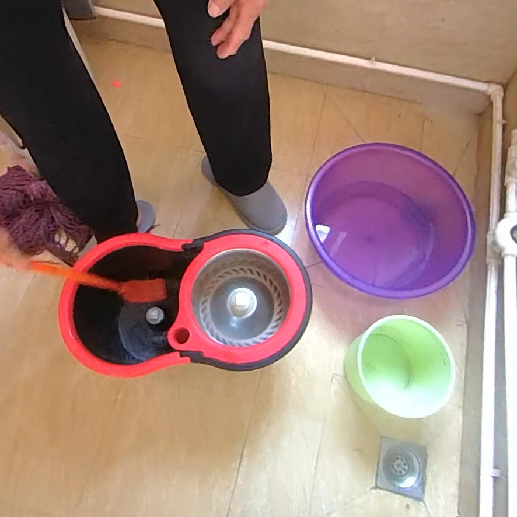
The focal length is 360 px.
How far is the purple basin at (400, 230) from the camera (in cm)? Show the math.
Edge pixels: (305, 222), (475, 222)
Physical size ≈ 41.6 cm
Apparent size = 475 − 305 = 170 px
Distance = focal length × physical size / apparent size = 360 × 41.6 / 170 = 88.1 cm
